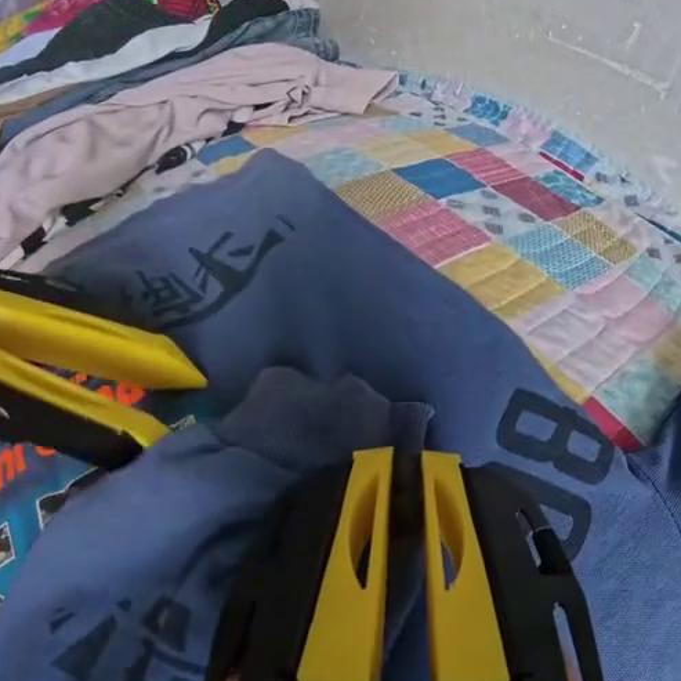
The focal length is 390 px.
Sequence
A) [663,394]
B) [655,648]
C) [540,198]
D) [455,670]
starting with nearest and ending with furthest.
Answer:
[455,670], [655,648], [663,394], [540,198]

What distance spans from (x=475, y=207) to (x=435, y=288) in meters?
0.133

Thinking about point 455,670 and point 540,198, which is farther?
point 540,198

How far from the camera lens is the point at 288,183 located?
324 millimetres

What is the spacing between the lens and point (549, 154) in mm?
411

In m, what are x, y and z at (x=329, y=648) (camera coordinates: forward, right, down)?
(0.053, -0.004, 0.052)

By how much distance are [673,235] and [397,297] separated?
321mm

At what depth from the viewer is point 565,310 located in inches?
9.50

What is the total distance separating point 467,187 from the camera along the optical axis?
348 mm

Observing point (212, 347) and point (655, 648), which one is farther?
point (212, 347)

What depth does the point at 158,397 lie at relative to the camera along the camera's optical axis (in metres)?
0.203

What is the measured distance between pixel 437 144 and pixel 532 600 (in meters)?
0.457

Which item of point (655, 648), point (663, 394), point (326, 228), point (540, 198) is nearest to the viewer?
point (655, 648)

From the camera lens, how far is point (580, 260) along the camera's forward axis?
0.914ft

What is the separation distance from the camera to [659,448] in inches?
5.96

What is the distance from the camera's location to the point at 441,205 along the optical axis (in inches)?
12.86

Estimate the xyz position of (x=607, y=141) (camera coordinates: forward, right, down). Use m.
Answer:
(0.363, 0.285, -0.252)

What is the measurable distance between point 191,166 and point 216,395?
1.068ft

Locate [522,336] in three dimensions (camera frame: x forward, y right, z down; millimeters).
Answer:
(227, 112, -7)

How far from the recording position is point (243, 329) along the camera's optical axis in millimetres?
230

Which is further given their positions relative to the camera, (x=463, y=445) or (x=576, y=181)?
(x=576, y=181)

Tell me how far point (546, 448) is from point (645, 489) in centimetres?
5.6

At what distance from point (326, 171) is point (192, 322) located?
21.4 cm
